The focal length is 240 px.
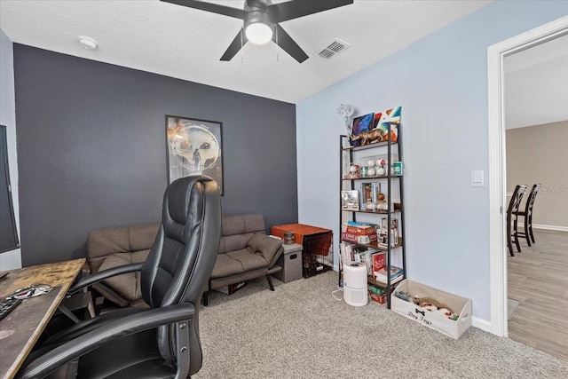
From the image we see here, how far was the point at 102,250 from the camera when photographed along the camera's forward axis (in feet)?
7.81

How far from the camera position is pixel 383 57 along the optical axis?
2615 mm

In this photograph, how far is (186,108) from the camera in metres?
3.05

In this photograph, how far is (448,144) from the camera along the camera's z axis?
2.16 meters

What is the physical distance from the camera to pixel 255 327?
207cm

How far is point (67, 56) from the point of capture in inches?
95.2

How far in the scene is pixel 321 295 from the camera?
8.66ft

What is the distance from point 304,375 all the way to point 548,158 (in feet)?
24.8

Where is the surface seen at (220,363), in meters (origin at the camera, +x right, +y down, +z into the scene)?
(-0.44, 1.19, 1.66)

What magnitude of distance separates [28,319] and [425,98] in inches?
120

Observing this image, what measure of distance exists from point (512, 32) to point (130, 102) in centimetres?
354

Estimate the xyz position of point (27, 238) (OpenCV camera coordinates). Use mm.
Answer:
(-2395, 457, 2266)

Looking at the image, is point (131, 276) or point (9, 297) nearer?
point (9, 297)

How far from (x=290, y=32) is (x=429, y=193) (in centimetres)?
196

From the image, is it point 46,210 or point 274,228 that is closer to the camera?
point 46,210

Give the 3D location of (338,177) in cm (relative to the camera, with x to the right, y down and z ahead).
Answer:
(74, -16, 327)

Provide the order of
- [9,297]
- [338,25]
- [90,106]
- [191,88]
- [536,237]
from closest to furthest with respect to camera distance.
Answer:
[9,297] → [338,25] → [90,106] → [191,88] → [536,237]

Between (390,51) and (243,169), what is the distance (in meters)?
2.26

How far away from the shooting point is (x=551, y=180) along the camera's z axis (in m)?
5.66

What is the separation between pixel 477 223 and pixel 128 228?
10.8 ft

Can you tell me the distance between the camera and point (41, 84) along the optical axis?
7.59ft

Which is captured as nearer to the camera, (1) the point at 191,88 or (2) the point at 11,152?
(2) the point at 11,152

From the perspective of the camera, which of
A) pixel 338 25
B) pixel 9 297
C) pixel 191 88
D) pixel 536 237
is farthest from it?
pixel 536 237
